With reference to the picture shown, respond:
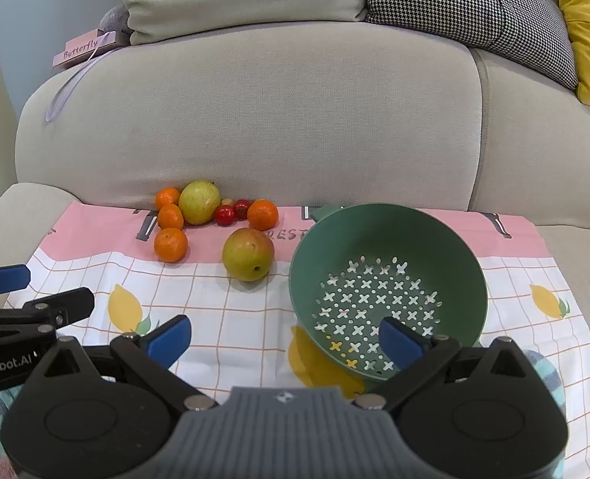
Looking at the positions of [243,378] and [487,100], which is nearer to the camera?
[243,378]

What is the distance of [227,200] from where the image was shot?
1.430ft

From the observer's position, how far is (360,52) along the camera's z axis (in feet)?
1.126

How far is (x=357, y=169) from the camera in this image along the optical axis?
1.353 ft

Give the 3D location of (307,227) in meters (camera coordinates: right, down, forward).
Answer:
(0.017, -0.016, 0.400)

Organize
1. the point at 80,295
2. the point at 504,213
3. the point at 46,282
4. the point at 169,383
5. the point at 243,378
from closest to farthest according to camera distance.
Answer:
the point at 169,383 → the point at 80,295 → the point at 243,378 → the point at 46,282 → the point at 504,213

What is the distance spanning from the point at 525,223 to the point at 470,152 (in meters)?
0.172

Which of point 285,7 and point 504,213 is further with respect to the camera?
point 504,213

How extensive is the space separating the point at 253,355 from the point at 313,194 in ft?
0.829

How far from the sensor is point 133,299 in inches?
12.44

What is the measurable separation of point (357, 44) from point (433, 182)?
0.785 ft

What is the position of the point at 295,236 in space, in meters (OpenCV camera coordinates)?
(0.001, -0.004, 0.391)

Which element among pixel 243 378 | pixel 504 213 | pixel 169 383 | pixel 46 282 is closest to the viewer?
pixel 169 383

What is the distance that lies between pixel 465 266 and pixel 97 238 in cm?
51.1

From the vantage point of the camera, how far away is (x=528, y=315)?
0.274 meters

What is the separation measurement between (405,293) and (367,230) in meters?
0.088

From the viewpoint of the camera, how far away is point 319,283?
322mm

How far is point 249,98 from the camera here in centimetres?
37.1

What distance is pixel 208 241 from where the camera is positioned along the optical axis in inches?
15.52

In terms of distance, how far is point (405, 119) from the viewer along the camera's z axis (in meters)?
0.375

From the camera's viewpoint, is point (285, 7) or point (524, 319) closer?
point (524, 319)

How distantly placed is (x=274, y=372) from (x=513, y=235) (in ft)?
1.379

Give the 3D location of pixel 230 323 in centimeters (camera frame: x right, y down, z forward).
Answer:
(-7.0, 9.1, 30.1)
